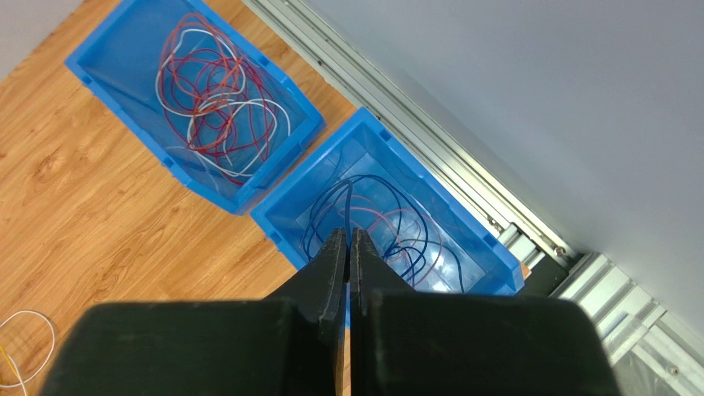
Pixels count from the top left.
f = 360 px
What's the depth of the surface at x=398, y=196 in this frame?
=> approximately 17.2 inches
Give me the range from the camera to the surface at x=450, y=93.
=> approximately 15.2 inches
Distance to the surface at x=510, y=204 exceeds distance to the surface at x=636, y=154 by how much?
=> approximately 8.4 inches
Give me the depth of the surface at x=636, y=279.
=> approximately 15.4 inches
How much distance lies between the surface at x=636, y=279 and the surface at x=450, y=93, point to point?
=> approximately 11.5 inches
Tell me the distance from the camera to the surface at x=58, y=193.
=> approximately 19.1 inches
How far does the surface at x=303, y=229 lie from the point of view of this shot?
=> approximately 17.3 inches
Determine the distance from the surface at x=303, y=229 to the surface at x=398, y=196.
=> approximately 4.9 inches
